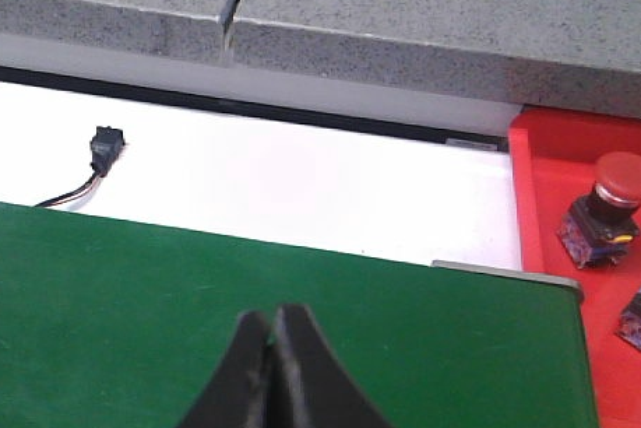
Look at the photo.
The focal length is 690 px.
(1) I need the approach-axis distance from the fingertips to the red button at pixel (626, 174). Use a full sentence.
Solution: For the fingertips to be even with the red button at pixel (626, 174), the arm must advance 0.287 meters.
(2) Is the red button at pixel (626, 174) leftward or rightward of the gripper? Use a full sentence.
Solution: To bring the tool in line with the red button at pixel (626, 174), nudge it right.
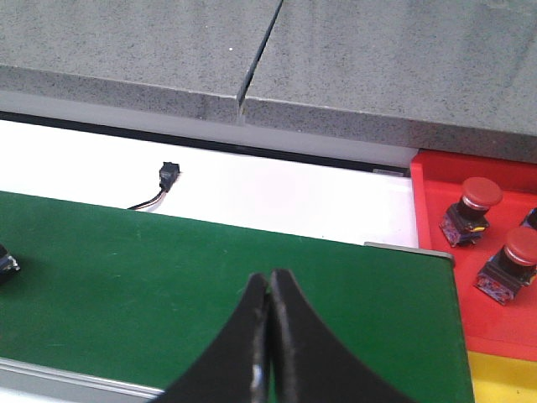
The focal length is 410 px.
(3) I need the approach-axis distance from the fingertips to the red tray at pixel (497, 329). Use a full sentence.
Solution: For the fingertips to be even with the red tray, the arm must advance 0.223 meters.
(4) Is the red tray leftward or rightward of the gripper? Use a full sentence.
Solution: To bring the tool in line with the red tray, nudge it right.
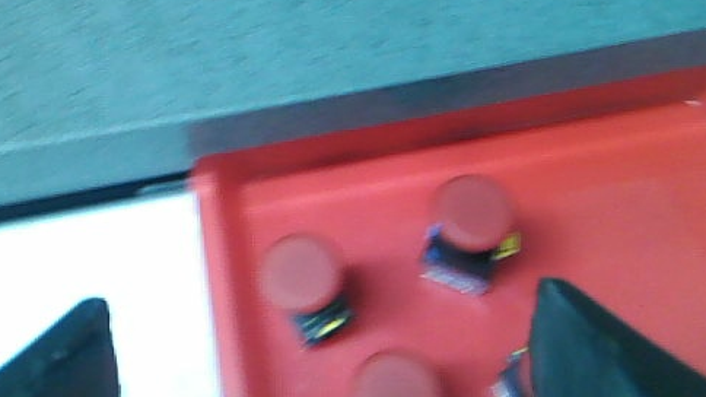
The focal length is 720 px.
(5) I need the approach-axis distance from the fingertips to the red tray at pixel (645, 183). Use a full sentence.
Solution: For the fingertips to be even with the red tray, the arm must advance 0.286 meters.
(6) Is the red tray leftward or rightward of the gripper? Use a full sentence.
Solution: To bring the tool in line with the red tray, nudge it right.
